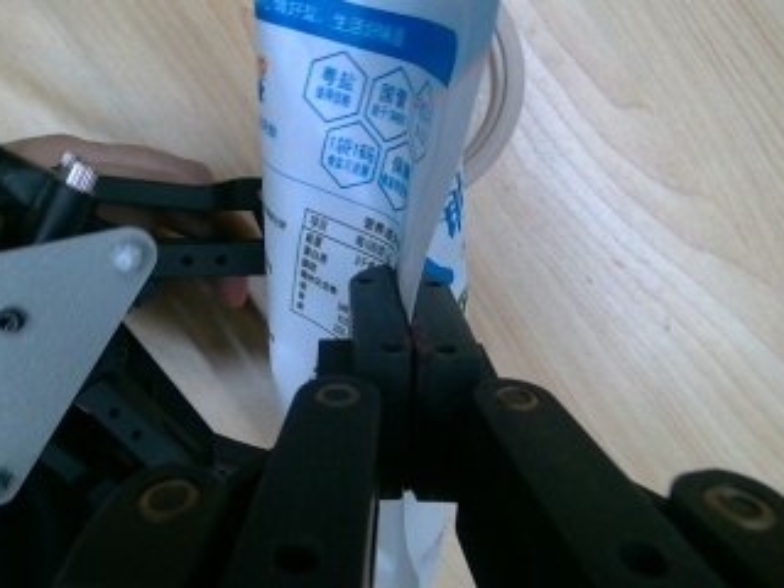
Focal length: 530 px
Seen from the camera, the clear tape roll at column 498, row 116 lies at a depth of 16.5 cm.
